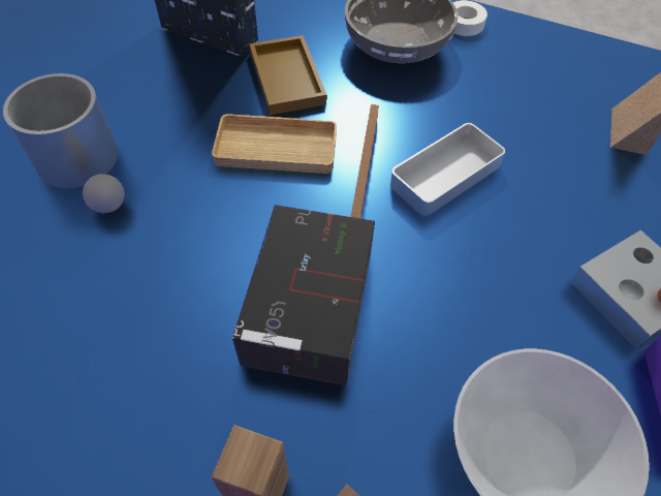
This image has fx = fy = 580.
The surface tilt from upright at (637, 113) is 25 deg.
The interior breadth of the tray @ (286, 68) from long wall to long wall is 64 millimeters.
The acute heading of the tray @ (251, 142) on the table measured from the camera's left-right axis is 4 deg.
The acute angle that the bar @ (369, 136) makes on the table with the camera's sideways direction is 81 deg.
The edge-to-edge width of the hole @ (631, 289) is 24 millimeters.
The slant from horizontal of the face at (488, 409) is 56 deg.
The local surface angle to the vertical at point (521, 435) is 90 deg.
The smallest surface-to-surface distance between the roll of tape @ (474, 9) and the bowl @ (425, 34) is 15 millimeters.
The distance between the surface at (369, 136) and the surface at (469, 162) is 125 millimeters.
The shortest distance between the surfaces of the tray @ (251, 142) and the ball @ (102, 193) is 108 millimeters.
